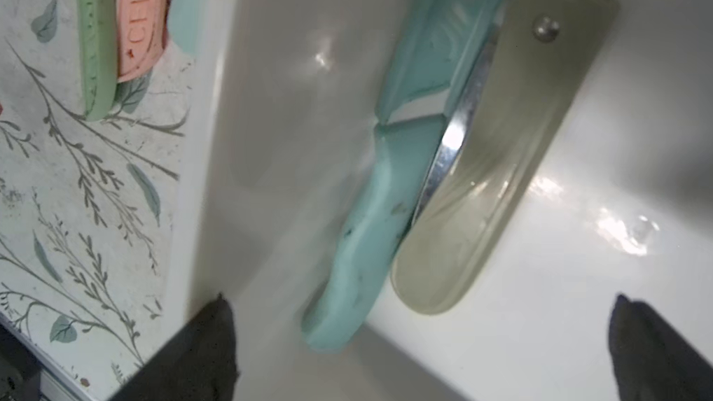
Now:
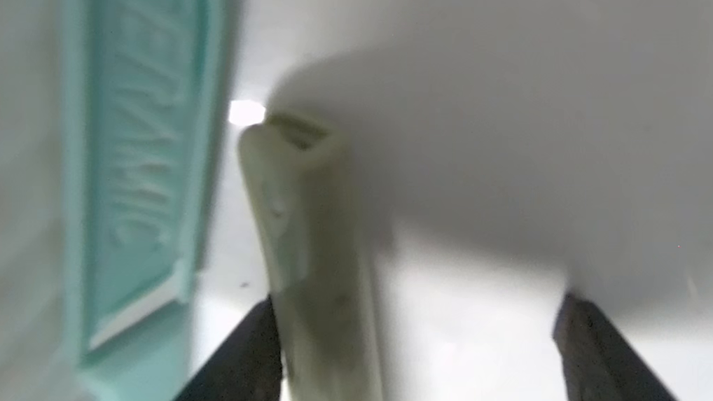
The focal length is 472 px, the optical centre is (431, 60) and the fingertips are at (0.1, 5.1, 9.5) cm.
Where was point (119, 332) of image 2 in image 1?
[406, 119]
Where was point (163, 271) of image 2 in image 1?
[444, 82]
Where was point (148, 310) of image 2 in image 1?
[425, 114]
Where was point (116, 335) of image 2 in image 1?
[404, 120]
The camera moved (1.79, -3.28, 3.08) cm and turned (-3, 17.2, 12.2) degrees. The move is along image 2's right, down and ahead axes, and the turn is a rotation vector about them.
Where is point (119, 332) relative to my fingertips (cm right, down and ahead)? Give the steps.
In image 1: (406, 119)
Lens distortion: small
Without the rotation = (406, 119) rotated by (3, -17.2, -12.2) degrees = (270, 117)
Shift in y = 117 - 332 = -215 px
Pixels from centre = 117 - 60 = 57 px
Depth = (focal length * move down - pixels from centre * move ahead) / shift = (472 * (-3.28) - 57 * 3.08) / (-215) = (-1548.16 - 175.56) / (-215) = -1723.72 / (-215) = 8.0 cm
Right of the camera: about -5.3 cm
Down from the camera: about 4.3 cm
Offset = (right, down, depth) - fingertips = (-5.3, 4.3, 8.0) - (0.1, 5.1, 9.5) = (-5.4, -0.8, -1.5) cm
Between the fingers? no
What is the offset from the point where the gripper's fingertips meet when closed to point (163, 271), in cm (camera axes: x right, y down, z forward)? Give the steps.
In image 1: (444, 82)
Lens distortion: small
Without the rotation = (444, 82) rotated by (3, -17.2, -12.2) degrees = (302, 70)
Shift in y = 70 - 271 = -201 px
Pixels from centre = 70 - 60 = 10 px
Depth = (focal length * move down - pixels from centre * move ahead) / shift = (472 * (-3.28) - 10 * 3.08) / (-201) = (-1548.16 - 30.8) / (-201) = -1578.96 / (-201) = 7.9 cm
Right of the camera: about -4.5 cm
Down from the camera: about 3.3 cm
Offset = (right, down, depth) - fingertips = (-4.5, 3.3, 7.9) - (0.1, 5.1, 9.5) = (-4.6, -1.8, -1.6) cm
Between the fingers? no
